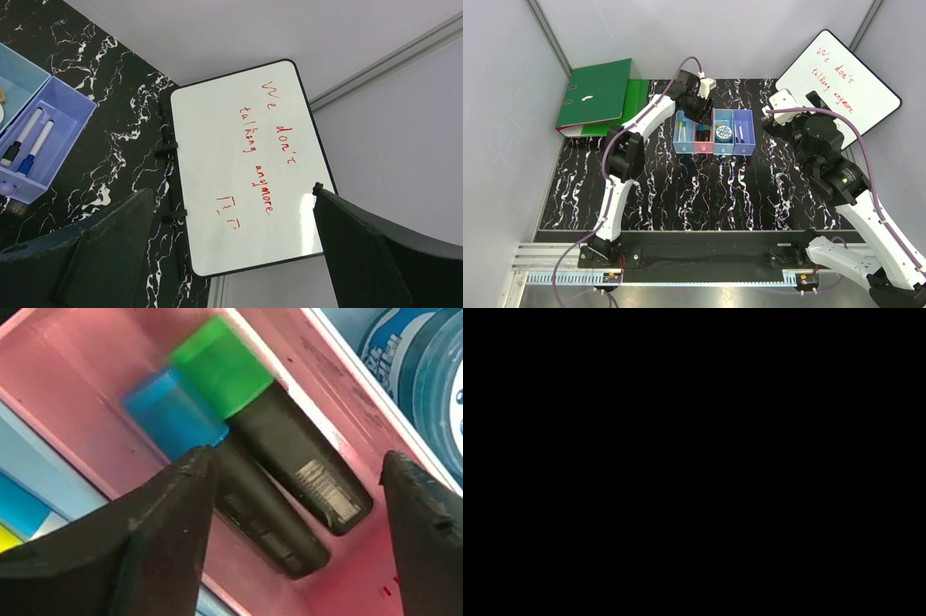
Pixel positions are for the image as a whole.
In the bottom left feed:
sideways alignment to the blue cap at (x=2, y=492) = 10.8 cm left
the pink bin at (x=73, y=349) lateral displacement from the jaws = 8.3 cm left
the blue cap at (x=2, y=492) approach-axis distance ahead of gripper = 1.1 cm
